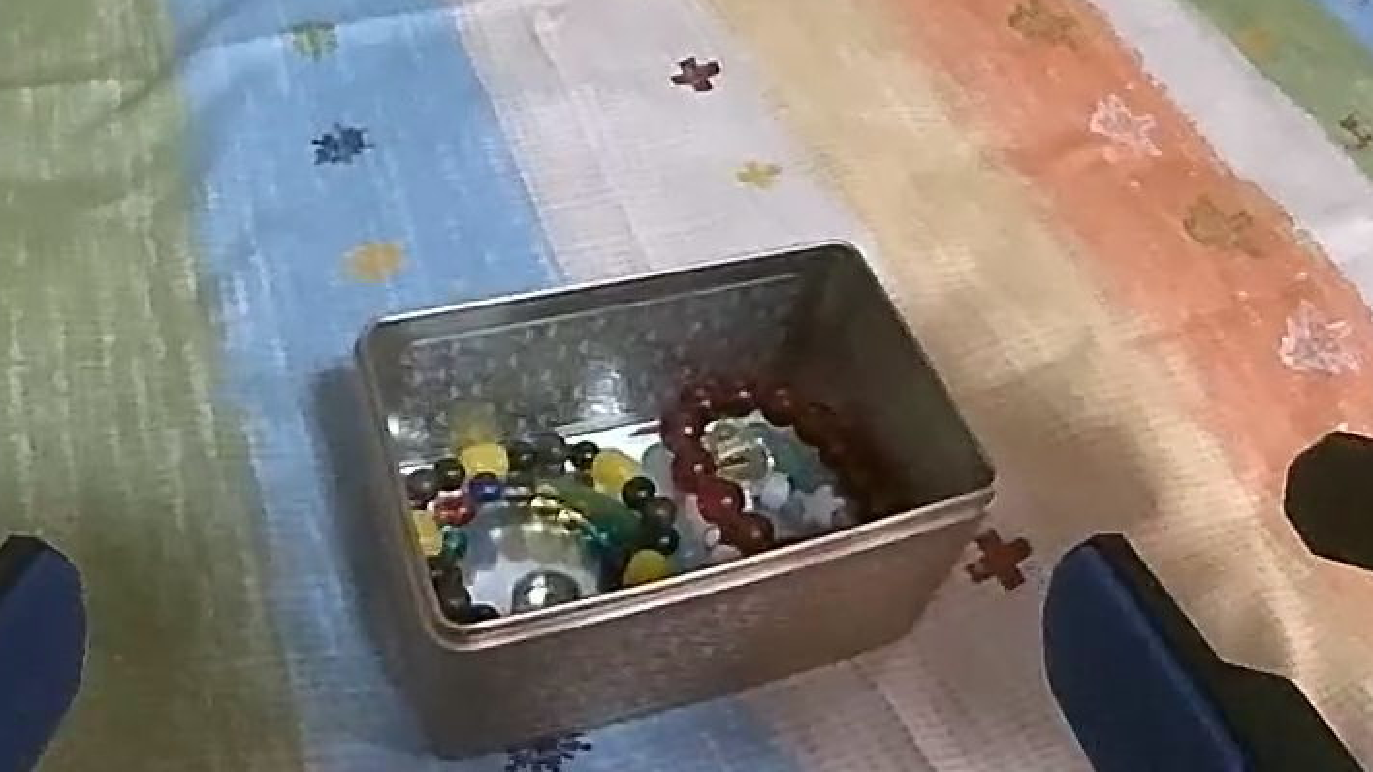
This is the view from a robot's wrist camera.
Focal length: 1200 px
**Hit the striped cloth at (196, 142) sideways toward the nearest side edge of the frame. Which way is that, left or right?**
left

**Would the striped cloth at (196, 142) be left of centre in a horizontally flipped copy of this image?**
no

